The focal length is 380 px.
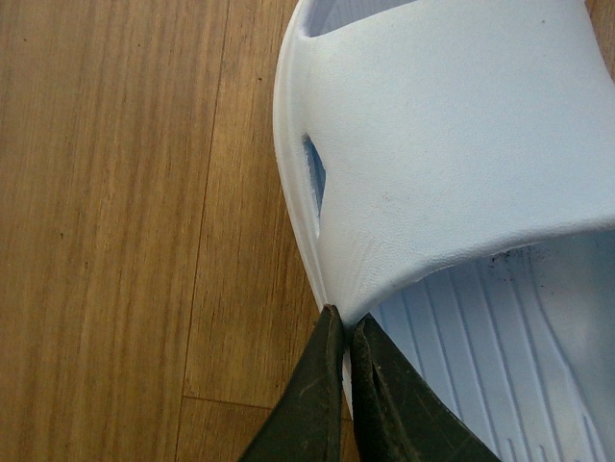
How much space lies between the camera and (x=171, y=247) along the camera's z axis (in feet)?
0.493

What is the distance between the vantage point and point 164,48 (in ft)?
0.500

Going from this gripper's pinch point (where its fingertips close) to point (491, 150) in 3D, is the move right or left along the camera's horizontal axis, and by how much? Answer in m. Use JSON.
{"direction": "right", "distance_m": 0.028}

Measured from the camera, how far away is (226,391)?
0.488ft

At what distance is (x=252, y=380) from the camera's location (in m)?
0.147

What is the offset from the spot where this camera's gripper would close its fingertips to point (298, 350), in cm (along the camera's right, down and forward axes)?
(-1.2, 2.3, 4.4)

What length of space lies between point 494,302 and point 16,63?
21.1 cm

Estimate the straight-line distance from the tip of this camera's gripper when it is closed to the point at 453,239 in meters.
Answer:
0.040

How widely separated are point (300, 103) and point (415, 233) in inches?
2.22

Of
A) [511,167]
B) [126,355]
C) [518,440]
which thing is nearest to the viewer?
[511,167]

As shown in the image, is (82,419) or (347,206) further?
(82,419)

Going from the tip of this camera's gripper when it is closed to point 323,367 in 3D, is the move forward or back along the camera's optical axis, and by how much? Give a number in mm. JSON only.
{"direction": "back", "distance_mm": 30}

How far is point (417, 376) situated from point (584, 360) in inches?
3.72

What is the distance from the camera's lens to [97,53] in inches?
6.12

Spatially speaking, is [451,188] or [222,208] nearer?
[451,188]

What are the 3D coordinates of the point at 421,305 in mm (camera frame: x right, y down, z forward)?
(40, 25, 133)

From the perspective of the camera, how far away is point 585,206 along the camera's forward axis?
2.80 inches

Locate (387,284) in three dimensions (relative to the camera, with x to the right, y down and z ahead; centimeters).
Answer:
(1.7, 1.0, 8.0)

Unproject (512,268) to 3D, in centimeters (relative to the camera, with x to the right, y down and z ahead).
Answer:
(7.3, 1.2, 13.5)

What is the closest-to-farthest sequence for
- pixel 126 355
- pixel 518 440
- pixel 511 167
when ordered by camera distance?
pixel 511 167
pixel 518 440
pixel 126 355

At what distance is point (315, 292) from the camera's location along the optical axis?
0.373 ft

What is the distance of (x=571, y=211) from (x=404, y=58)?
0.156ft

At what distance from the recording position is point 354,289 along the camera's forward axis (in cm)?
8.4

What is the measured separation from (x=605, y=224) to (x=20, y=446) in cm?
21.3

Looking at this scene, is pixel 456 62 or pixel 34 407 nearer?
pixel 456 62

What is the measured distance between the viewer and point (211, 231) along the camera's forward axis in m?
0.149

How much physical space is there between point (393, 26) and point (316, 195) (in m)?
0.046
